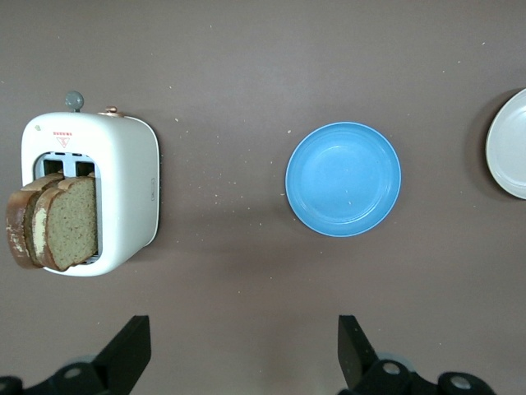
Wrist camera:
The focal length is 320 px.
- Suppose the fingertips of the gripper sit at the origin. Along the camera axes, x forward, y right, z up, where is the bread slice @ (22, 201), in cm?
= [18.9, -26.2, 6.2]
